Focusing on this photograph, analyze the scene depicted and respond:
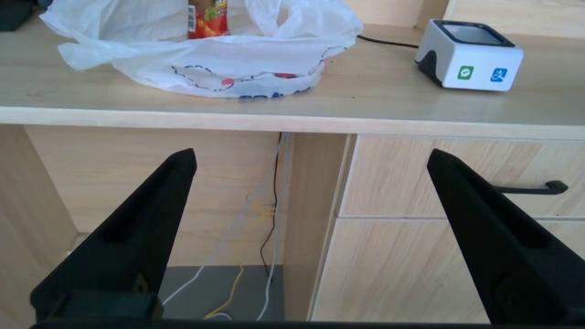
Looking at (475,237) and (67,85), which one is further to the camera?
(67,85)

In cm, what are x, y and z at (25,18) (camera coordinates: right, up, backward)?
(-44.0, 25.7, -49.8)

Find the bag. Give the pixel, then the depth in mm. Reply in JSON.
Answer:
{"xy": [228, 55], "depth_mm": 312}

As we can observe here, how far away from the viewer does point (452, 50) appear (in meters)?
0.375

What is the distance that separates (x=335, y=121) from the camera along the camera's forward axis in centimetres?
32.3

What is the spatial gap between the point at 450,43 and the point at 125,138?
2.659 feet

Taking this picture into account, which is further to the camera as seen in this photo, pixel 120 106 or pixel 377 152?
pixel 377 152

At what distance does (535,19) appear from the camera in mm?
659

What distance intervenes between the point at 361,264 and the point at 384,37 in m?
0.406

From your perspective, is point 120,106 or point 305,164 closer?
point 120,106

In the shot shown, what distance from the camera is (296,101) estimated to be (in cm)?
33.5

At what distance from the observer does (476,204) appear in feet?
0.316

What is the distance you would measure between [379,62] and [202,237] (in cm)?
89.0

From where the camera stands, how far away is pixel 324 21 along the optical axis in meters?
0.372

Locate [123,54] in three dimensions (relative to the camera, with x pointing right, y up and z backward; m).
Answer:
(-0.161, 0.115, -0.290)

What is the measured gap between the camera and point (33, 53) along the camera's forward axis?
0.402m

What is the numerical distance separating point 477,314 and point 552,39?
598 mm

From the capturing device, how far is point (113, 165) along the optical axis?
0.894m
